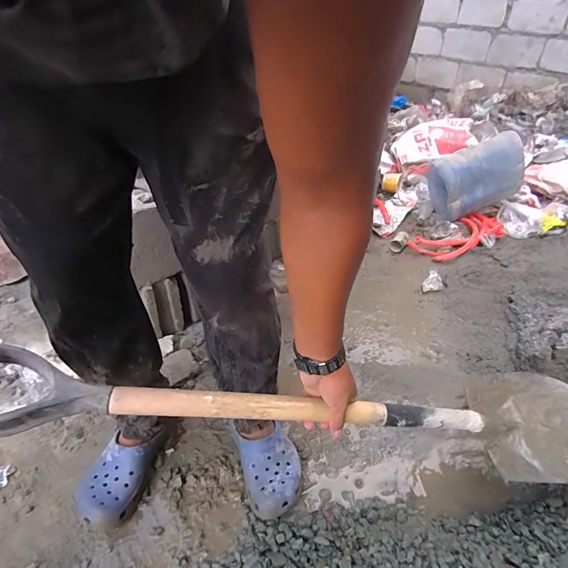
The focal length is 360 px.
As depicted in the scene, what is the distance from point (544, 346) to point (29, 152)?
41.08 inches

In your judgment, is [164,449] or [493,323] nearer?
[164,449]

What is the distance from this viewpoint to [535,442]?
606 millimetres

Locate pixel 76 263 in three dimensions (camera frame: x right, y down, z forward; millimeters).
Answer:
(-265, -23, 493)

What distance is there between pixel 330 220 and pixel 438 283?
1014mm

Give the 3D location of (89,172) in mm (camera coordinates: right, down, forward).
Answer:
(-231, -130, 471)

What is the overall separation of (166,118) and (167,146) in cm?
2.8

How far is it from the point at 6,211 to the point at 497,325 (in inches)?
44.97

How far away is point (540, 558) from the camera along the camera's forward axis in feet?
1.61

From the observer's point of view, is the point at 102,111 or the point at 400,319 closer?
the point at 102,111

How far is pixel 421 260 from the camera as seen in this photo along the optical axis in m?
1.38

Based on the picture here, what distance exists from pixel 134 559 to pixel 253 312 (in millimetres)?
519

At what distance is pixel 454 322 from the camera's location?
1102 millimetres

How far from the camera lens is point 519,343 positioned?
90.6 cm

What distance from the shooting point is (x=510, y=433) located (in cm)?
62.0

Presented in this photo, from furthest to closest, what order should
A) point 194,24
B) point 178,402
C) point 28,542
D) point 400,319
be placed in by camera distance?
point 400,319 → point 28,542 → point 178,402 → point 194,24

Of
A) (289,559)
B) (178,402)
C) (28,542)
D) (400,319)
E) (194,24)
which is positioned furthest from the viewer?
(400,319)

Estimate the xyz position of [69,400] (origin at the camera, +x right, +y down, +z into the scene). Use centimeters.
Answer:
(-25.7, 14.4, 44.5)

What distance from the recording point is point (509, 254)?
128.4 centimetres

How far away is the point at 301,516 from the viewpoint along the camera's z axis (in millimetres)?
671

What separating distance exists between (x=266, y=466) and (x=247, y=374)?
8.49 inches

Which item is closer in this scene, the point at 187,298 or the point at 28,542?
the point at 28,542

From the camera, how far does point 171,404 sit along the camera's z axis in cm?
47.5
